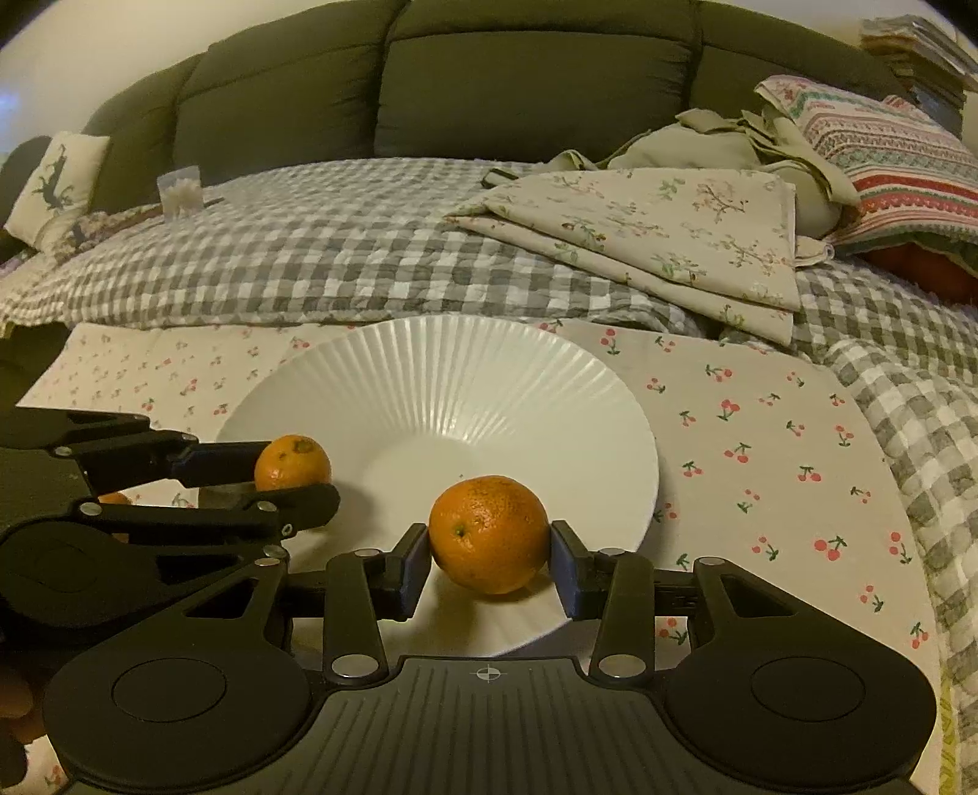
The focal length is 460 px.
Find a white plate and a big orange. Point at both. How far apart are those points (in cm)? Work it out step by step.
White plate: at (415, 406), depth ~ 26.3 cm
Big orange: at (487, 525), depth ~ 12.8 cm
Gap across the image ~ 5.7 cm
Depth gap = 26.3 - 12.8 = 13.5 cm
Straight-line distance = sqrt(gap across the image**2 + depth gap**2) = sqrt(5.7**2 + 13.5**2) = 14.7 cm
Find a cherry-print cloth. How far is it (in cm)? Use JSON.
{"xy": [775, 479], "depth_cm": 20.9}
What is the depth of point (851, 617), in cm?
14.3
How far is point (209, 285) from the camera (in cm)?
37.3
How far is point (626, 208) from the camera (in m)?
0.416
